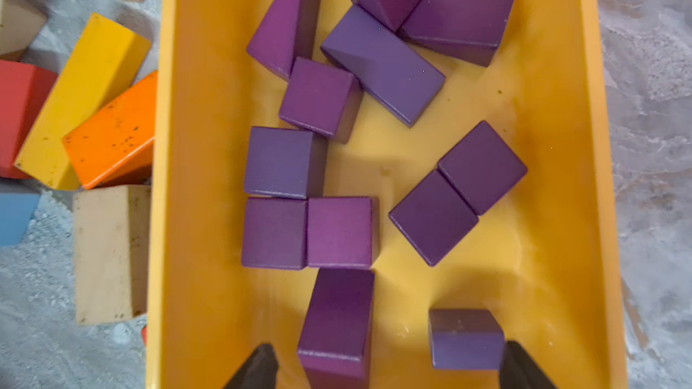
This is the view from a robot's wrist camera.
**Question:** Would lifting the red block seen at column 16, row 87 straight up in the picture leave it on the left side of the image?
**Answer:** Yes

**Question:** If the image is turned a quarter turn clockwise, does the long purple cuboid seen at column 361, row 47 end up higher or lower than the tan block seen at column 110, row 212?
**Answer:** Lower

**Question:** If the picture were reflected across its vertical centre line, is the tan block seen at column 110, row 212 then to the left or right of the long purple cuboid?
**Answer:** Right

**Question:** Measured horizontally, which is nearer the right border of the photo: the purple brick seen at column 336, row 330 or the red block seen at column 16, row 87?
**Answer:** The purple brick

